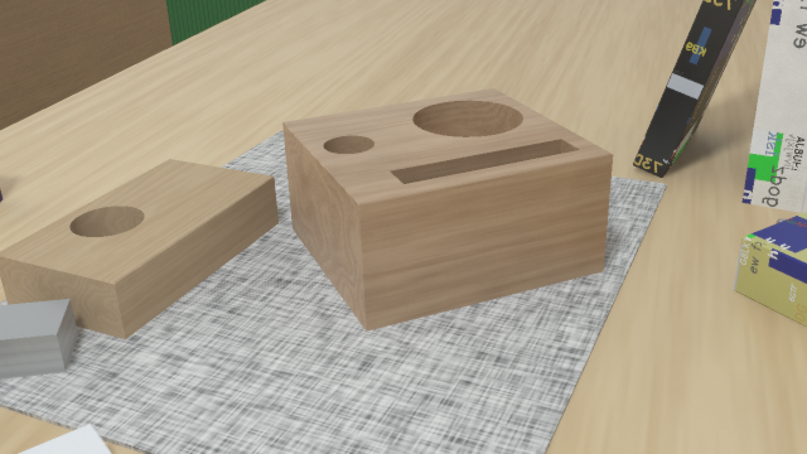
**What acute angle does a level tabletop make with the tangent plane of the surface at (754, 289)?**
90°

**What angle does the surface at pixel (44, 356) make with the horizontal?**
90°

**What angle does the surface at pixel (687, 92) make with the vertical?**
0°

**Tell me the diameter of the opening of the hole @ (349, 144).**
2 centimeters

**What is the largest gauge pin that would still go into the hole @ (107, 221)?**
3 centimeters

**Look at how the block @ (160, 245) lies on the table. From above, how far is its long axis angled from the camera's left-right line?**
65°

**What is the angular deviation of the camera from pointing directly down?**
64°

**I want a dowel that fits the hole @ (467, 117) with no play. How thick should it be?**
5 centimeters

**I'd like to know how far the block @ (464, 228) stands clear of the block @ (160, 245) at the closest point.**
1 centimeter

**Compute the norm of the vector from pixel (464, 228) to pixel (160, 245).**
12 centimeters

